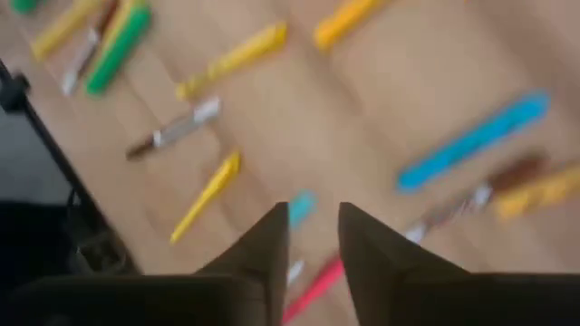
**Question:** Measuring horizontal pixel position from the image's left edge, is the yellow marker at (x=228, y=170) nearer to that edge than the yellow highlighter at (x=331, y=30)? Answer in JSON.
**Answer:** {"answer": "yes"}

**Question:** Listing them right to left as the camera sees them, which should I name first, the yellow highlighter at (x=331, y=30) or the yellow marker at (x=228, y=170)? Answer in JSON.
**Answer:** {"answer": "the yellow highlighter"}

